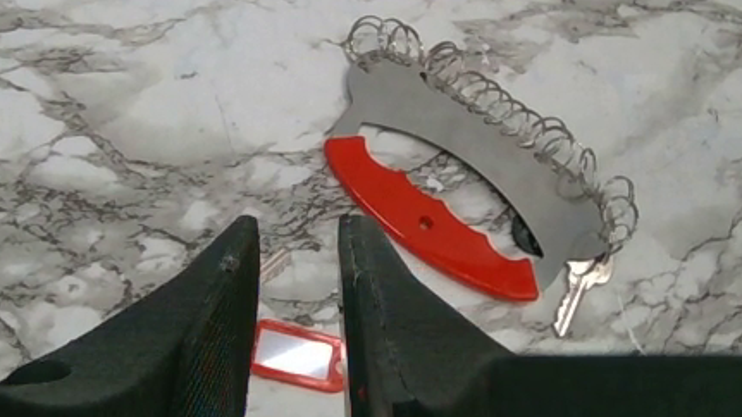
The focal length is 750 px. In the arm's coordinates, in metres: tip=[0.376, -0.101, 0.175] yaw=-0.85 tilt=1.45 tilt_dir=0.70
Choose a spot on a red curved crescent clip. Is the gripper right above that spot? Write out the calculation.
Red curved crescent clip: at (438, 236)
Going straight down, the gripper lands at: (218, 413)
Gap right in the picture: about 0.091 m
Gap up in the picture: about 0.078 m
Picture right, in the arm's axes = (cos(yaw), sin(yaw)) = (cos(-0.85), sin(-0.85)) = (0.660, -0.751)
Picture up, in the arm's axes = (-sin(yaw), cos(yaw)) = (0.751, 0.660)
Move = gap right * picture right + gap up * picture up = 0.091 * (0.660, -0.751) + 0.078 * (0.751, 0.660) = (0.119, -0.017) m
Goal = tip + move = (0.376, -0.101) + (0.119, -0.017) = (0.495, -0.118) m
Length of the move = sqrt(0.119^2 + (-0.017)^2) = 0.120 m
Lined up (within 0.02 m)? 0.120 >= 0.02, so no
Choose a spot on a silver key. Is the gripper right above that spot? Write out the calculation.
Silver key: at (589, 274)
Going straight down, the gripper lands at: (218, 413)
Gap right in the picture: about 0.167 m
Gap up in the picture: about 0.069 m
Picture right, in the arm's axes = (cos(yaw), sin(yaw)) = (cos(-0.85), sin(-0.85)) = (0.660, -0.751)
Picture up, in the arm's axes = (-sin(yaw), cos(yaw)) = (0.751, 0.660)
Move = gap right * picture right + gap up * picture up = 0.167 * (0.660, -0.751) + 0.069 * (0.751, 0.660) = (0.162, -0.080) m
Goal = tip + move = (0.376, -0.101) + (0.162, -0.080) = (0.538, -0.181) m
Length of the move = sqrt(0.162^2 + (-0.080)^2) = 0.181 m
Lined up (within 0.02 m)? 0.181 >= 0.02, so no
